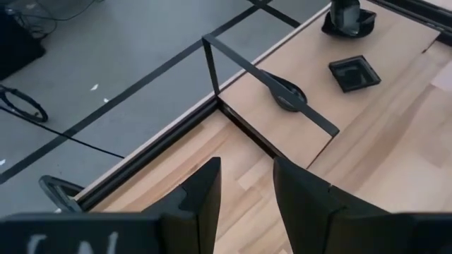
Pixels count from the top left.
Input: Grasp planning: width of the square plate at (355, 75)?
Output: 6.1 cm
Input: What distance separates the square plate at (355, 75) from the camera?
Output: 38.4 cm
